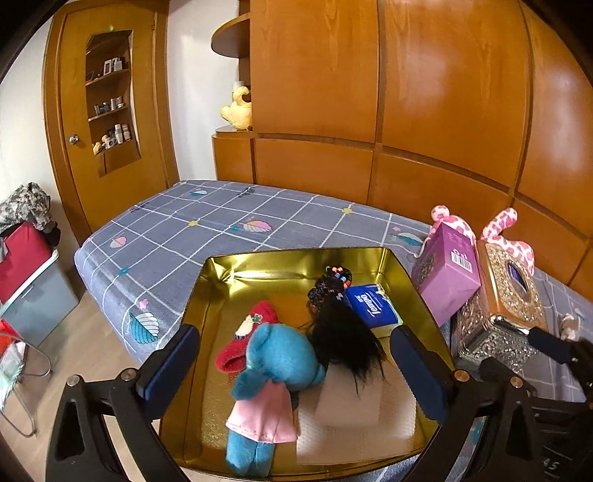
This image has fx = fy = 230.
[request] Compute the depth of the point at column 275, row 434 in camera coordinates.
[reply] The point at column 275, row 434 sits about 15.1 centimeters away.
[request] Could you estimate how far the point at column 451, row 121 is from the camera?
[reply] 35.6 centimeters from the camera.
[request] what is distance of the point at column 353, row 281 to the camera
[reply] Around 33.9 centimeters.
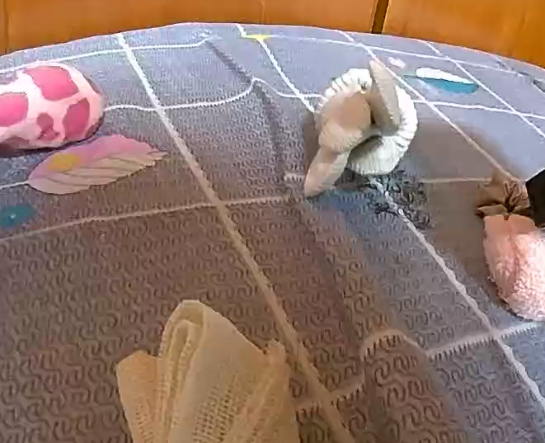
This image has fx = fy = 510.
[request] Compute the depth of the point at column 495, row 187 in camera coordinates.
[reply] The point at column 495, row 187 sits about 27.4 centimeters away.
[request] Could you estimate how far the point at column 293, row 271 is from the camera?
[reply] 18.8 centimeters from the camera.
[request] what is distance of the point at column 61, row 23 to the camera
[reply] Around 39.8 centimeters.
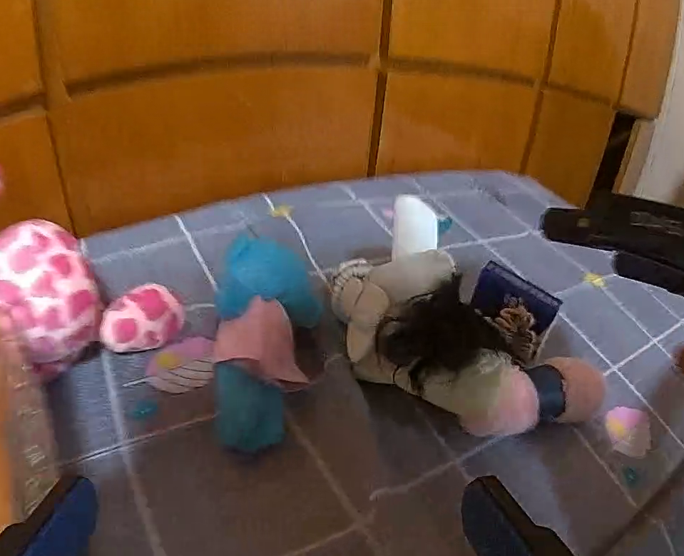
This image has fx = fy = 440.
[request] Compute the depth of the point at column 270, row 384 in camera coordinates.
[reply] The point at column 270, row 384 sits about 24.9 centimeters away.
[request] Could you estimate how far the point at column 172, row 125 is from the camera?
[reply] 42.2 centimeters from the camera.
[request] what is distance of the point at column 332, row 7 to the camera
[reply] Around 43.7 centimeters.
